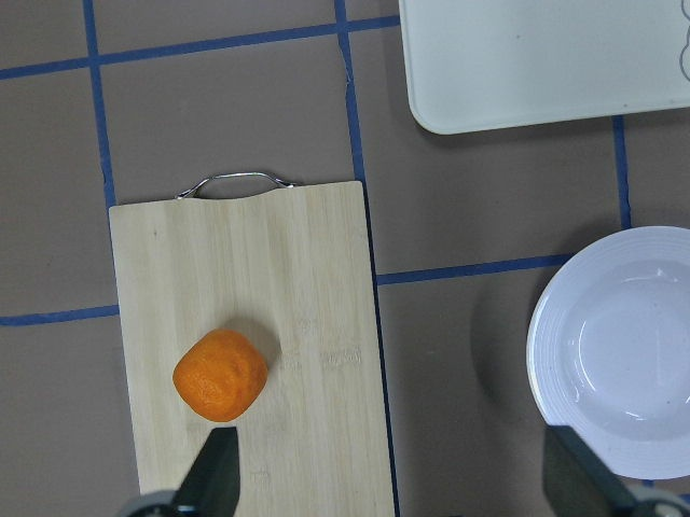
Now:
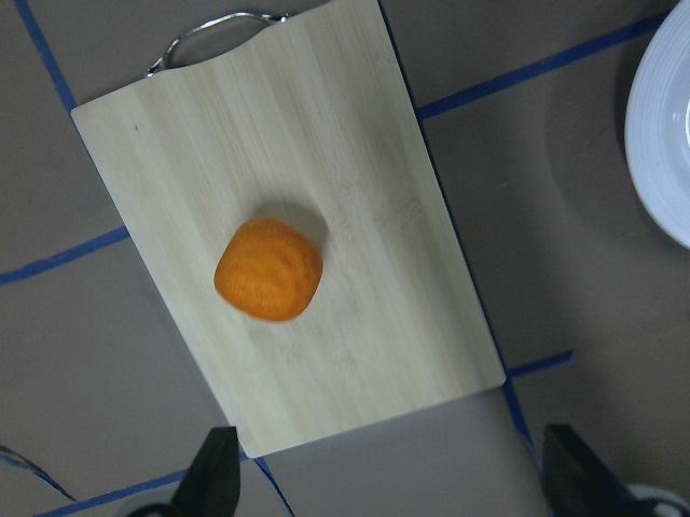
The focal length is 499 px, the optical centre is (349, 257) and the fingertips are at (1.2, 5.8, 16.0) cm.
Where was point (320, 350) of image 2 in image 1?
[243, 457]
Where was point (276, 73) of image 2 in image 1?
[274, 221]
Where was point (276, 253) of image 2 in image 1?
[230, 361]
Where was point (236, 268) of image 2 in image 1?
[195, 365]
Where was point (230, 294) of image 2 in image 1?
[182, 386]
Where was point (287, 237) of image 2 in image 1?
[243, 350]
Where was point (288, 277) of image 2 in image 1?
[233, 384]
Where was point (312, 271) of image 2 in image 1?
[255, 384]
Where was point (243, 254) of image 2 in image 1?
[204, 355]
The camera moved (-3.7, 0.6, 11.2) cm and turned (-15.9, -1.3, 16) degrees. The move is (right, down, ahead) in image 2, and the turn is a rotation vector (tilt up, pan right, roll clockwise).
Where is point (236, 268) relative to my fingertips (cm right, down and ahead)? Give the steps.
Same point in image 1: (195, 365)
Lens distortion: small
Without the rotation = (195, 365) rotated by (15.9, 1.3, -16) degrees = (227, 262)
Parallax in x = 227 − 236 = -9 px, too small to triangulate
Estimated depth ≈ 31.8 cm
Right of the camera = (x − centre x) × depth ÷ focal length = (236 − 349) × 31.8 ÷ 499 = -7.2 cm
Down from the camera = (y − centre y) × depth ÷ focal length = (268 − 257) × 31.8 ÷ 499 = 0.7 cm
From the fingertips = (right, down, depth) − fingertips = (-7.2, 0.7, 31.8) − (1.2, 5.8, 16.0) = (-8.4, -5.1, 15.8) cm
Would the fingertips close on that exact spot? no
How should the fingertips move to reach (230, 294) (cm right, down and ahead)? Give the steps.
Same point in image 1: (182, 386)
Lens distortion: small, but there's too little parallax to triangulate reliably
Estimated depth ≈ 32.5 cm
Right of the camera = (x − centre x) × depth ÷ focal length = (230 − 349) × 32.5 ÷ 499 = -7.8 cm
Down from the camera = (y − centre y) × depth ÷ focal length = (294 − 257) × 32.5 ÷ 499 = 2.4 cm
From the fingertips = (right, down, depth) − fingertips = (-7.8, 2.4, 32.5) − (1.2, 5.8, 16.0) = (-9.0, -3.4, 16.5) cm
Would the fingertips close on that exact spot? no
